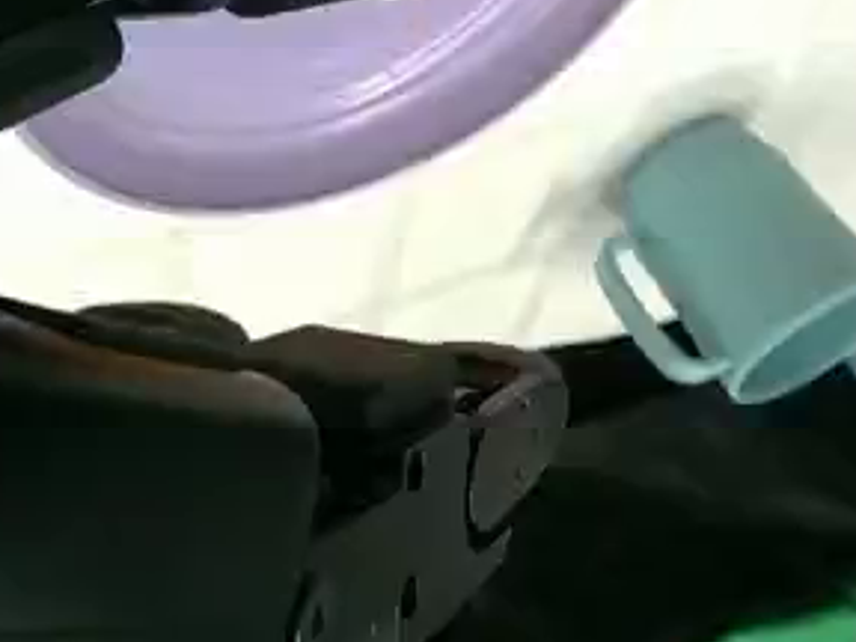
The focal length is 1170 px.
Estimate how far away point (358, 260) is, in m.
0.45
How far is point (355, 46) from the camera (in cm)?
33.9
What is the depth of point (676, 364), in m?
0.44
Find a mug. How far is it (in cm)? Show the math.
Position in the image: (768, 277)
Edge pixels: (630, 169), (824, 370)
Size in the image = sqrt((824 - 630)^2 + (370 - 169)^2) = 279 px
Actual size ≈ 11.1 cm
Depth = focal length * actual size / size in the image = 1170 * 11.1 / 279 = 46.5 cm
